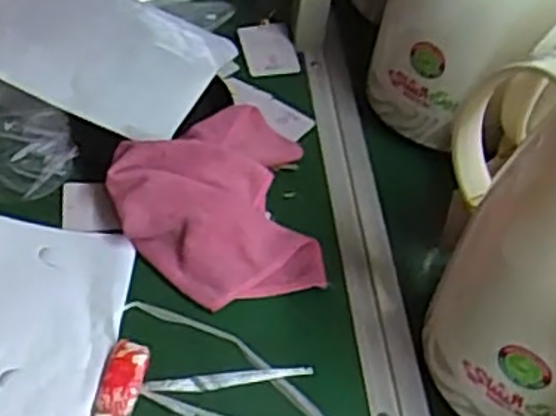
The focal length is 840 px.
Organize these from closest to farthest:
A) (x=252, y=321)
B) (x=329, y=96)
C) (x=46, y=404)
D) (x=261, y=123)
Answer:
(x=46, y=404), (x=252, y=321), (x=261, y=123), (x=329, y=96)

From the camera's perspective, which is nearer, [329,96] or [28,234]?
[28,234]

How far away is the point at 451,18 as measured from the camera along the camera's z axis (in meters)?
0.718

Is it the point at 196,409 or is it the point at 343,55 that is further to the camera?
the point at 343,55

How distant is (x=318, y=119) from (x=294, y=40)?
9.8 centimetres

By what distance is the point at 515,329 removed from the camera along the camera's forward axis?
0.511 meters

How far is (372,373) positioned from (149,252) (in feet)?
0.635

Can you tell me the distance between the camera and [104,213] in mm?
668

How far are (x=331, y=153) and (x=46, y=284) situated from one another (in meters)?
0.286

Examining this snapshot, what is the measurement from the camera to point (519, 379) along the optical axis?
519 millimetres

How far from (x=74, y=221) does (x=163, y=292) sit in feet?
0.328

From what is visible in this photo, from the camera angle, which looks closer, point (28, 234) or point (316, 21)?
point (28, 234)

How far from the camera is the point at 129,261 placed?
64.3 cm

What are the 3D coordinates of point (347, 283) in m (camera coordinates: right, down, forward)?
(0.053, 0.058, 0.644)

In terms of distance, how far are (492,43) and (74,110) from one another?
1.149ft

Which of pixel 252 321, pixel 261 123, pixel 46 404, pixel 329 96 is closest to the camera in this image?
pixel 46 404

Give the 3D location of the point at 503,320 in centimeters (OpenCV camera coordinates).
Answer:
(13.7, 6.9, 51.9)

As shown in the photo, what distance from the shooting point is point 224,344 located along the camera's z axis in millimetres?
601

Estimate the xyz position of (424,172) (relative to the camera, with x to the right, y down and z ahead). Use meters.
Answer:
(0.129, -0.031, 0.747)

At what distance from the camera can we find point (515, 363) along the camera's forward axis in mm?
513

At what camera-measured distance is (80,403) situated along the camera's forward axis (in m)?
0.560

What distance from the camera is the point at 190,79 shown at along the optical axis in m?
0.740

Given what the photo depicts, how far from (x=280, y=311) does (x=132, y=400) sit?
13.1cm
